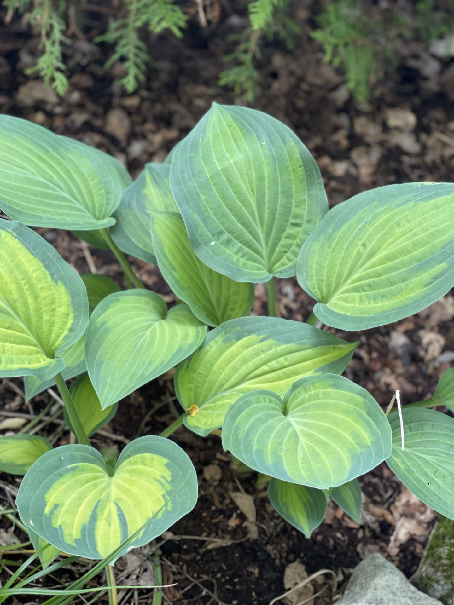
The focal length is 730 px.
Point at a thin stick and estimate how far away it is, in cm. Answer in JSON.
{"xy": [400, 418], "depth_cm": 57.5}
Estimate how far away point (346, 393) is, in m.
0.565
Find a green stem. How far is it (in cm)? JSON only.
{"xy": [71, 411], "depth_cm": 61.2}
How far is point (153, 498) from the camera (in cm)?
55.2
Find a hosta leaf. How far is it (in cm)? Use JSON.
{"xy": [252, 364], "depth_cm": 61.1}
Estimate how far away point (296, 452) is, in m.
0.547
